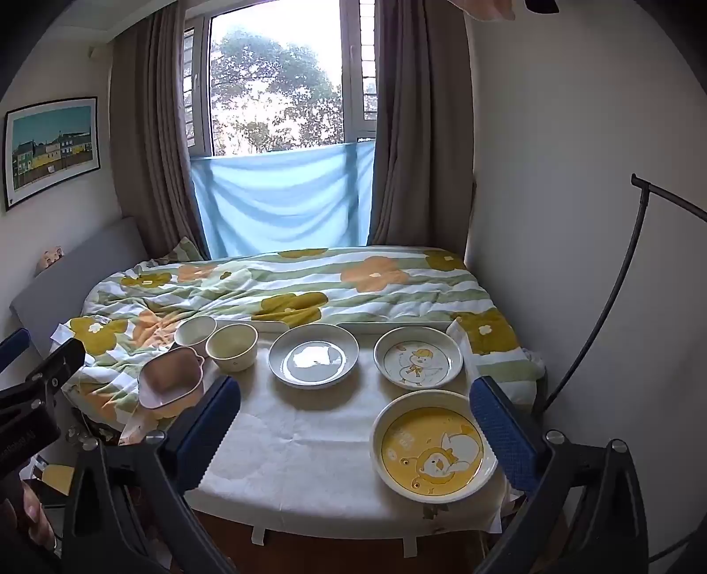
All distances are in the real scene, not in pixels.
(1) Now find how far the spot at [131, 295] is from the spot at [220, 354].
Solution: approximately 90.8 centimetres
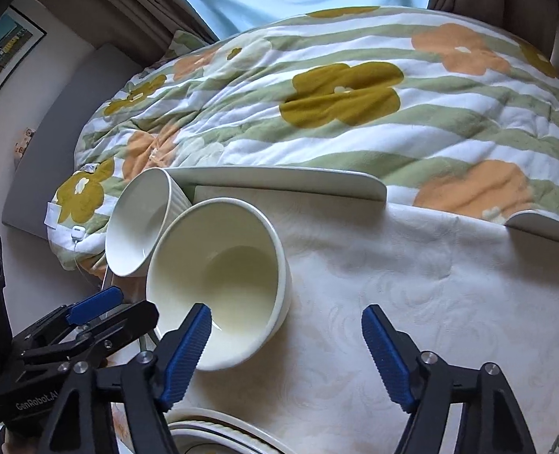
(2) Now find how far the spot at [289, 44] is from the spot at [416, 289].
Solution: approximately 78.8 centimetres
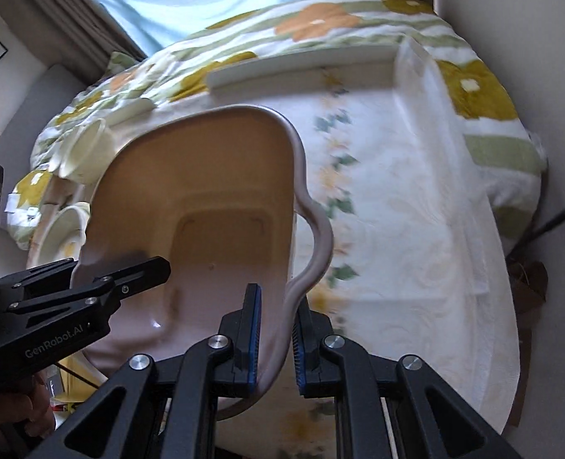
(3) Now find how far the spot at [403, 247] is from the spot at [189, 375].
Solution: approximately 16.2 centimetres
